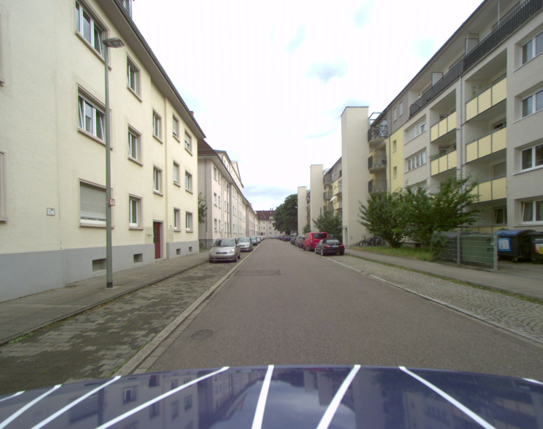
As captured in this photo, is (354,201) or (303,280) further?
(354,201)

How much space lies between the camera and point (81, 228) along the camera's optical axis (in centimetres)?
826

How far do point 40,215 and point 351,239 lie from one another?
90.5 feet

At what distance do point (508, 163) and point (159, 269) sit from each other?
19.3 m

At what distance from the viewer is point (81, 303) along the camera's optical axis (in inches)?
238

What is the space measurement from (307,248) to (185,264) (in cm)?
1572

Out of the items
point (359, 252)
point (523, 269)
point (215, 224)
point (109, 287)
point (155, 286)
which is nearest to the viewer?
point (109, 287)

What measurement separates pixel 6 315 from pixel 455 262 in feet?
49.1

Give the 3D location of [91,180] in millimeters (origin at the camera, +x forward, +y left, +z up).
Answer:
(9016, 6248, 1163)

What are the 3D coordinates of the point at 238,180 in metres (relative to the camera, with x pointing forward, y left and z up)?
(52.41, 6.58, 6.70)

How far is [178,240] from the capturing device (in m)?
17.1

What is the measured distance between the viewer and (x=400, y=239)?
2081 centimetres

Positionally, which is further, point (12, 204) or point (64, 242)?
point (64, 242)

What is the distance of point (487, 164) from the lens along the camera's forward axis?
57.2 ft

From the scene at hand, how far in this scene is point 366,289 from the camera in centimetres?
791

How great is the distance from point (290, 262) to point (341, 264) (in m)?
3.06

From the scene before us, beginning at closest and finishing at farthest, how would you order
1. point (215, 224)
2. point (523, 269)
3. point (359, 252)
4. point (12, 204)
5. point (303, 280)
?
point (12, 204) < point (303, 280) < point (523, 269) < point (359, 252) < point (215, 224)

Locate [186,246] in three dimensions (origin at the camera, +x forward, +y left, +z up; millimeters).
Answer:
(18468, 6177, -2360)

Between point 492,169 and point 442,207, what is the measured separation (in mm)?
6111

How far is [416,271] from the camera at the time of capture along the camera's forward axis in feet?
35.7

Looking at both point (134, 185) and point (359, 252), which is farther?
point (359, 252)

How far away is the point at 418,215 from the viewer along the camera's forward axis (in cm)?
1571

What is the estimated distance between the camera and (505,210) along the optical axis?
16.4 metres
